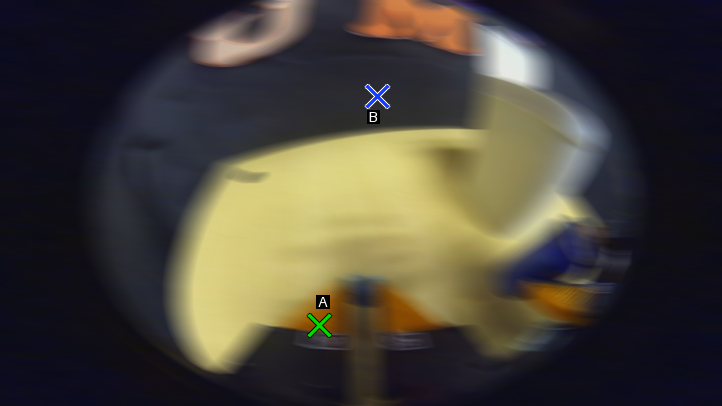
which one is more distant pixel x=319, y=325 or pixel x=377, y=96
pixel x=377, y=96
